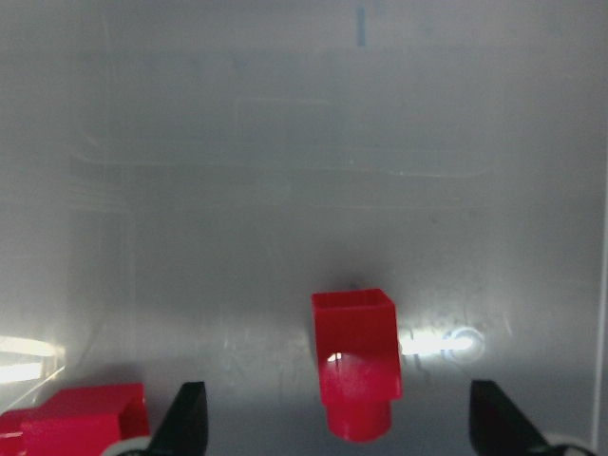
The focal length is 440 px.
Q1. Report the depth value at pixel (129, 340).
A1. about 197 millimeters

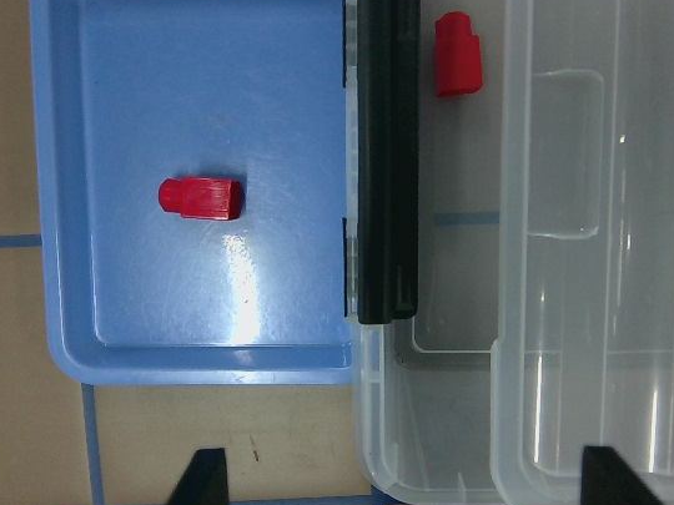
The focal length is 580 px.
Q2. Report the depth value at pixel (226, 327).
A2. about 481 millimeters

